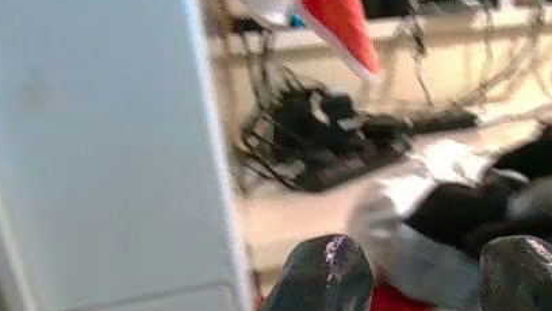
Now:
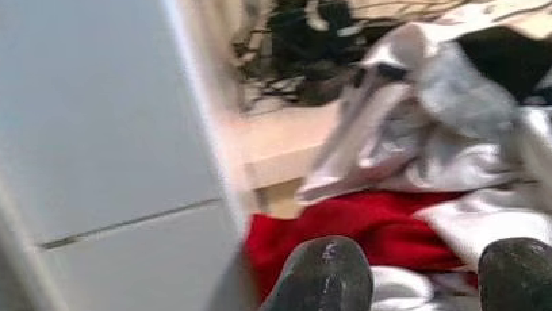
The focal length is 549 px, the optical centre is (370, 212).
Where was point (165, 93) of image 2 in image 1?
[191, 176]
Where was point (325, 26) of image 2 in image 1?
[325, 118]
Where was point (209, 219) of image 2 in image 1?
[213, 302]
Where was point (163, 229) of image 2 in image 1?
[170, 307]
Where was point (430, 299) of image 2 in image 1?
out of view
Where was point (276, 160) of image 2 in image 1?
[275, 244]
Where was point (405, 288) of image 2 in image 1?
out of view
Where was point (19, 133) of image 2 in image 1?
[44, 203]
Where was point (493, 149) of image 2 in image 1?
hidden
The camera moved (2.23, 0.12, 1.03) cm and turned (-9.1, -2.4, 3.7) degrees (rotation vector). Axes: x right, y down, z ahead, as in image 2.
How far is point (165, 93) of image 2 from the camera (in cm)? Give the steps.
Same point in image 1: (191, 176)
Lens distortion: small
Corrected for the turn = (191, 176) rotated by (9.1, 2.4, -3.7) degrees = (208, 99)
Parallax in x = 208 - 165 = 43 px
Pixels from centre = 208 - 370 = -162 px
Depth = (focal length * move right - pixels from centre * move ahead) / parallax = (549 * 2.23 - (-162) * 1.03) / 43 = (1224.27 - (-166.86)) / 43 = 1391.13 / 43 = 32.4 cm
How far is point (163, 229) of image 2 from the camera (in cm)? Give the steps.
Same point in image 1: (170, 307)
Lens distortion: small
Corrected for the turn = (170, 307) rotated by (9.1, 2.4, -3.7) degrees = (202, 230)
Parallax in x = 202 - 163 = 39 px
Pixels from centre = 202 - 370 = -168 px
Depth = (focal length * move right - pixels from centre * move ahead) / parallax = (549 * 2.23 - (-168) * 1.03) / 39 = (1224.27 - (-173.04)) / 39 = 1397.31 / 39 = 35.8 cm
